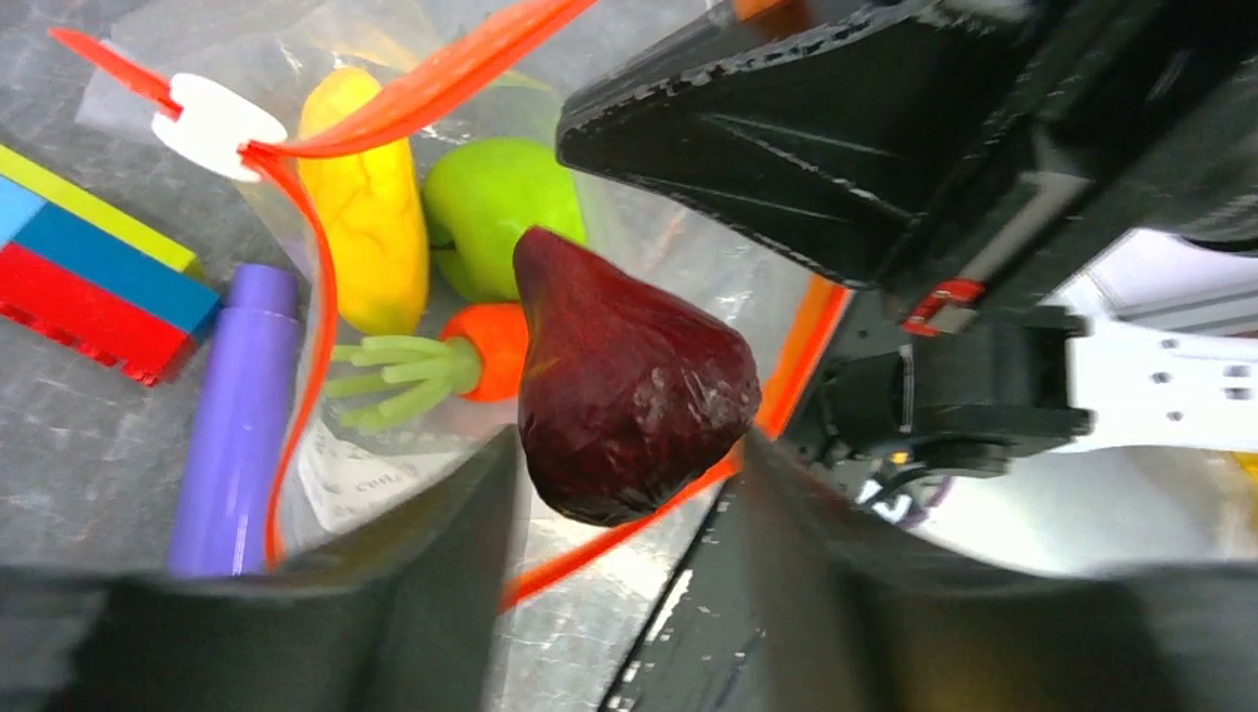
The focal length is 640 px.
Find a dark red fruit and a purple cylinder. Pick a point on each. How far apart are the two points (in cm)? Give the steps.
Dark red fruit: at (640, 386), depth ≈ 12.1 cm
Purple cylinder: at (247, 389), depth ≈ 25.6 cm
Offset in the image plane ≈ 15.8 cm
Depth offset = 25.6 − 12.1 = 13.5 cm
Straight-line distance = √(offset in the image plane² + depth offset²) = √(15.8² + 13.5²) = 20.8 cm
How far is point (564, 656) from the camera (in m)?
0.324
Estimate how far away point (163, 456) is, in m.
0.263
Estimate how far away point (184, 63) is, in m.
0.290
